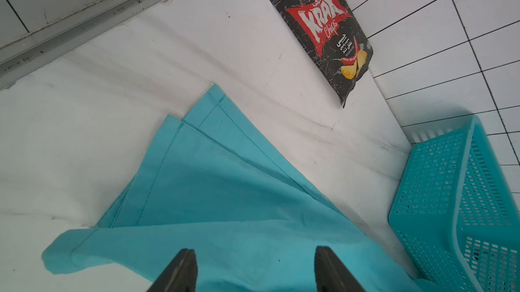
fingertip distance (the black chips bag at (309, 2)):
36.2 centimetres
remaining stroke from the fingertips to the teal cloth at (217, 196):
11.2 centimetres
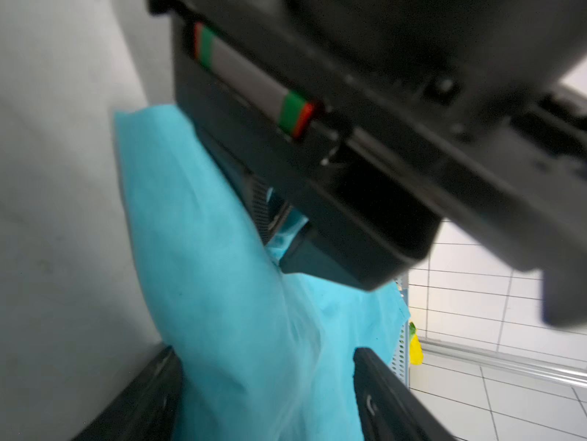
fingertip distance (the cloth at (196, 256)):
5.0 centimetres
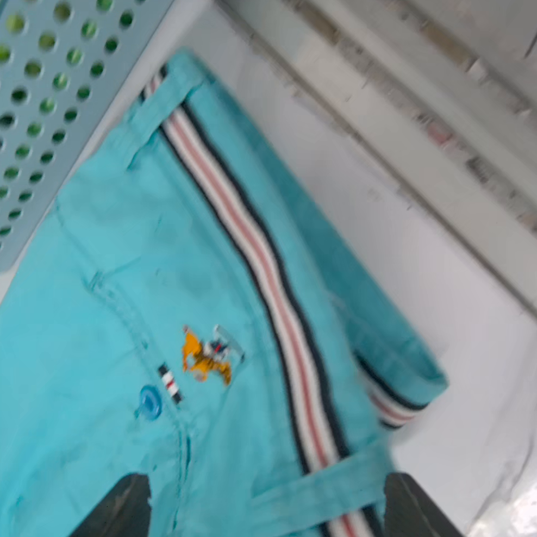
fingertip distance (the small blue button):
11.9 centimetres
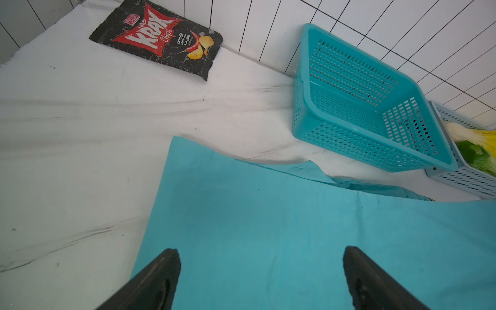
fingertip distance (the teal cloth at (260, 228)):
16.3 centimetres
